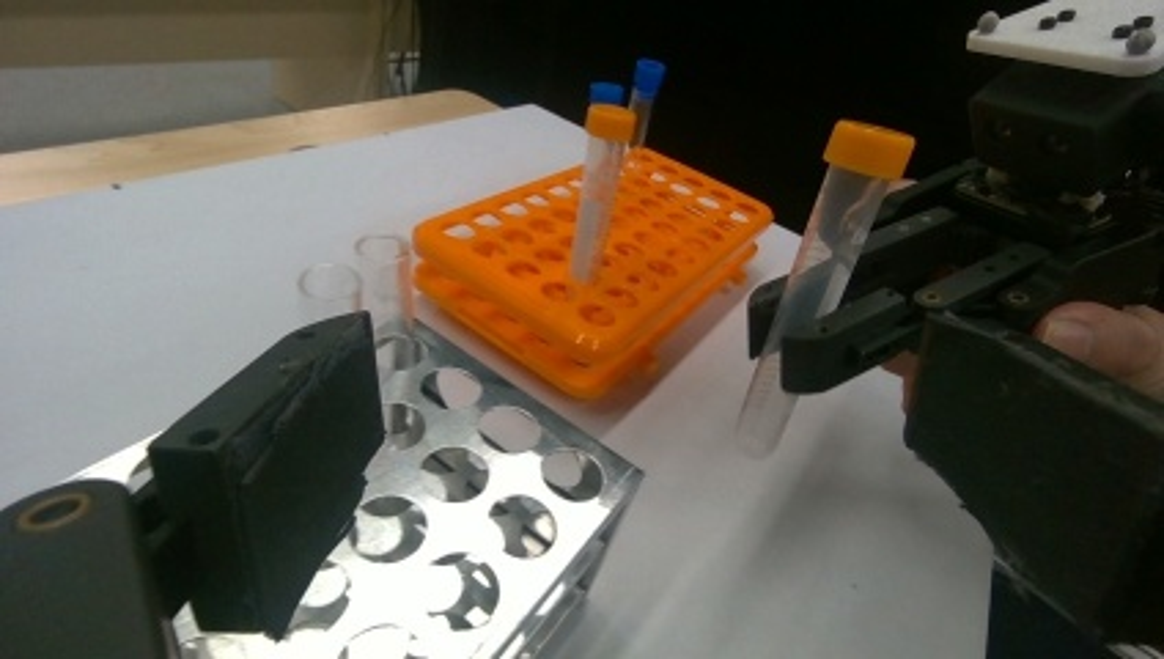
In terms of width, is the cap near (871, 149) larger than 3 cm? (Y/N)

N

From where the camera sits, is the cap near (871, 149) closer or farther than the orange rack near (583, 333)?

closer

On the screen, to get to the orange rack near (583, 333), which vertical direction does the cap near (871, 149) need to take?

down

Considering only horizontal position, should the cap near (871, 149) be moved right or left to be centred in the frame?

left

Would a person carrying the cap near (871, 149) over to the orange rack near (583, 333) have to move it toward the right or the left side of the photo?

left

